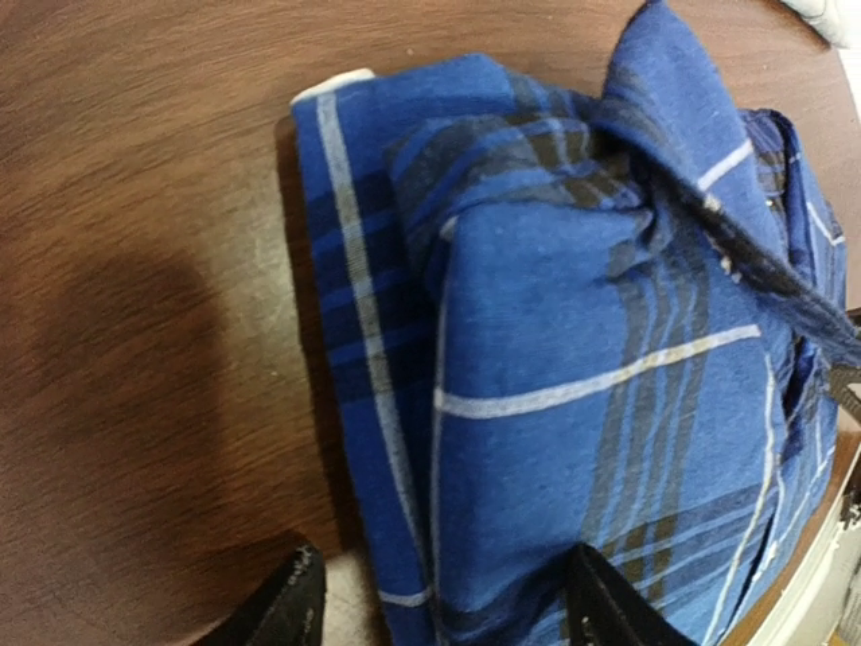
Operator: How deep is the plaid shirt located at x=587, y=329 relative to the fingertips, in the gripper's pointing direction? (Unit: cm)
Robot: In the gripper's forward direction, the gap from the tips to the plaid shirt located at x=587, y=329 measures 0.6 centimeters.
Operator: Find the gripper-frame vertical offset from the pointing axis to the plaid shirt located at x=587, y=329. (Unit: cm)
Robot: The up/down move of the end effector in its own frame that lines it up with the plaid shirt located at x=587, y=329 is 5.7 centimeters up.
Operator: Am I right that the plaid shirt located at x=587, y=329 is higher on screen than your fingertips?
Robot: Yes.
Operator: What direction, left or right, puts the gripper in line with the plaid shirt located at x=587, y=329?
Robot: From the hand's current position, the plaid shirt located at x=587, y=329 is to the right.
